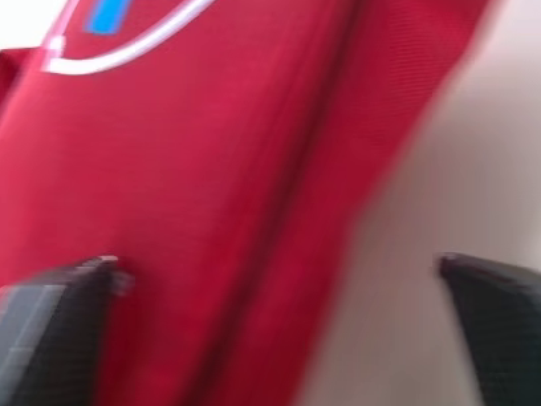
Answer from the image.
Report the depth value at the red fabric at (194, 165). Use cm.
10.0
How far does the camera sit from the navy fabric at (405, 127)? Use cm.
Not in the image
